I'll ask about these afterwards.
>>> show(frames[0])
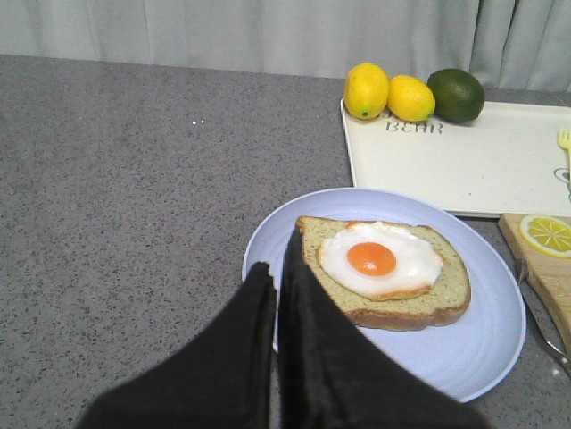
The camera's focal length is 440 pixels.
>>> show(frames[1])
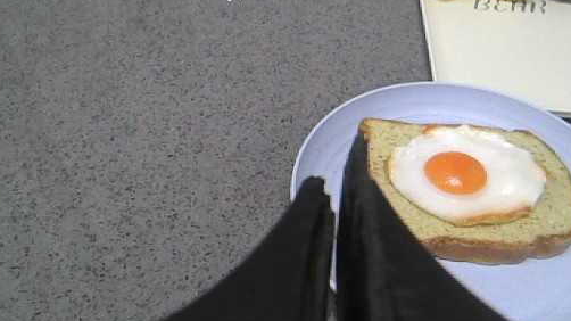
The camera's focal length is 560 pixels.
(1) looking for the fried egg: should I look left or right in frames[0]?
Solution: right
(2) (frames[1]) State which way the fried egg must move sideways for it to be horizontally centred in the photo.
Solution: left
